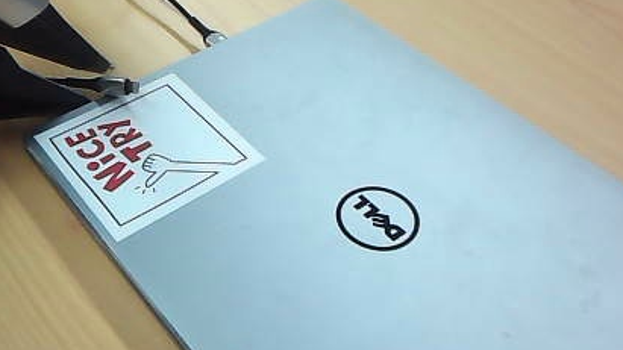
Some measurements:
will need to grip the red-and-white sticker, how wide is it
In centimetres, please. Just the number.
8.9
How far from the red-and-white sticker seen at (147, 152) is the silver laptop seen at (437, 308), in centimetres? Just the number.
16.5
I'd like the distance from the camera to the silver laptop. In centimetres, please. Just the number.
30.1
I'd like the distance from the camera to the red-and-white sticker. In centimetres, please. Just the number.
36.5
